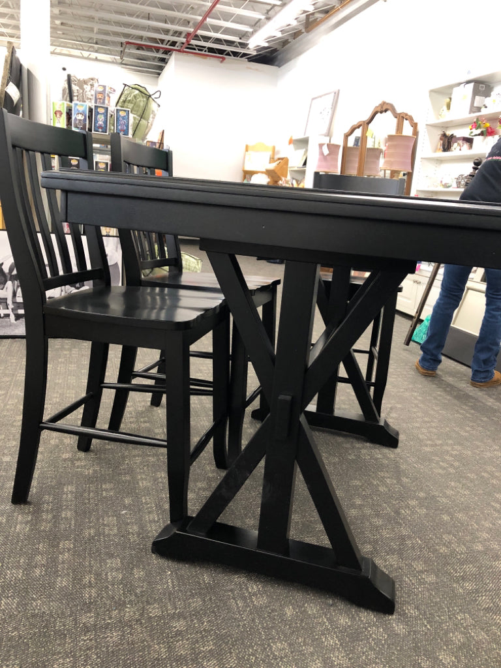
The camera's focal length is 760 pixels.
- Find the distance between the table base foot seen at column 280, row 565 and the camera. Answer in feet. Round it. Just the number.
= 7
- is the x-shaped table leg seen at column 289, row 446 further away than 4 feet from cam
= Yes.
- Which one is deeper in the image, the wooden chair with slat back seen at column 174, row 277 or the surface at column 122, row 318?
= wooden chair with slat back seen at column 174, row 277
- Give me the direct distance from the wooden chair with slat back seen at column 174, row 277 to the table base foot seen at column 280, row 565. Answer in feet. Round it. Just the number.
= 4
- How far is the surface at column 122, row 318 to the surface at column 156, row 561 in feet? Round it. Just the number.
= 2
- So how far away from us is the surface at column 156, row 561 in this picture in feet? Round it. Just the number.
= 7
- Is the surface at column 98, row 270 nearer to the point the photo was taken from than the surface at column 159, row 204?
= No.
